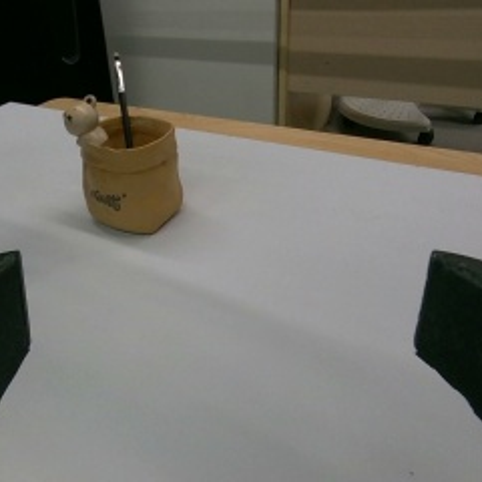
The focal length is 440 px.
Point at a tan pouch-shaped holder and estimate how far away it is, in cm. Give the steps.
Location: (131, 175)
Edges: (82, 178), (177, 172)
Apparent size = √((177 − 82)² + (178 − 172)²) = 95 px
Real size ≈ 7.6 cm
Depth = focal length × real size ÷ apparent size = 440 × 7.6 ÷ 95 = 35.2 cm
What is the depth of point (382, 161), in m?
0.423
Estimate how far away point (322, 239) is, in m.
0.332
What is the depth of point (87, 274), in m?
0.324
